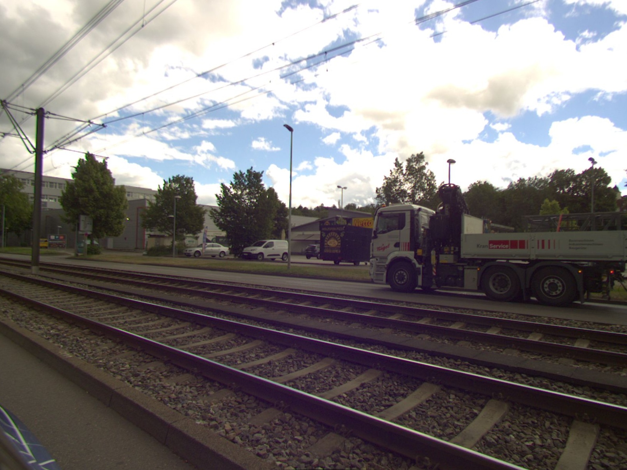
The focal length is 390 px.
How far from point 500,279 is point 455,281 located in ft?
4.35

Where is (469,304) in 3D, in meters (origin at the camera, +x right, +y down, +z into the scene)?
(4.11, 1.78, 10.19)

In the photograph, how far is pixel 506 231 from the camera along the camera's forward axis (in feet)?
41.8

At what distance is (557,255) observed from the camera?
10168 millimetres

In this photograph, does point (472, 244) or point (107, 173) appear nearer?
point (472, 244)

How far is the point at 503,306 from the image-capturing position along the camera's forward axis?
1056cm

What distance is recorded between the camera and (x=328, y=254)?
27.0 meters

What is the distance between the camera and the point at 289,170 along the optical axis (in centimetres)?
2278

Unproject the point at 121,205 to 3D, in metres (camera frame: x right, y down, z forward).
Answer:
(-22.91, -3.41, 47.47)

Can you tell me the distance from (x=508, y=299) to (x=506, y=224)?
7.88 ft

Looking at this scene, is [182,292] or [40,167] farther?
[40,167]

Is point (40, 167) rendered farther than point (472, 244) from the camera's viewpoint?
Yes

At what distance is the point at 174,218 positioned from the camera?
138 feet

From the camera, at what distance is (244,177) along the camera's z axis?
120ft

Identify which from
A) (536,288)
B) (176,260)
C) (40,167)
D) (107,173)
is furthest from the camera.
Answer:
(107,173)

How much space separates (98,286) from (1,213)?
84606 millimetres

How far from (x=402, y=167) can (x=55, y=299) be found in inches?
818

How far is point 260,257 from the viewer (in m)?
33.0

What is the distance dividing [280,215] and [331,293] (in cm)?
4964

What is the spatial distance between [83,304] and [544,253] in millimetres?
11745

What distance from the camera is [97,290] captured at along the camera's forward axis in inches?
480

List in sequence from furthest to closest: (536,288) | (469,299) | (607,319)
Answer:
(469,299)
(536,288)
(607,319)

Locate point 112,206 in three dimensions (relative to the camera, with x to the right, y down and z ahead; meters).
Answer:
(-23.35, -3.20, 46.16)
